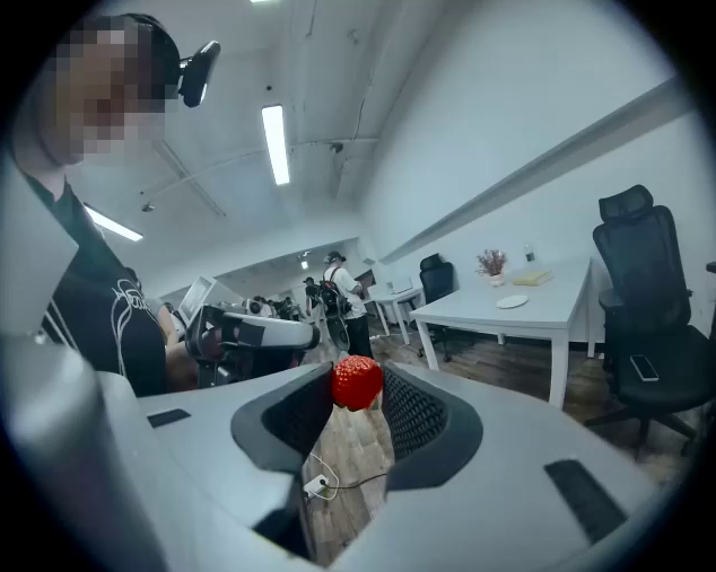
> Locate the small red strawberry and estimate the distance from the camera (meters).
(357,383), 0.09 meters
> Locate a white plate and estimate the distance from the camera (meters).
(512,300), 0.65 meters
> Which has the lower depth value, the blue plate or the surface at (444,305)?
not visible
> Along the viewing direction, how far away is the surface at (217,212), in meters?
2.60
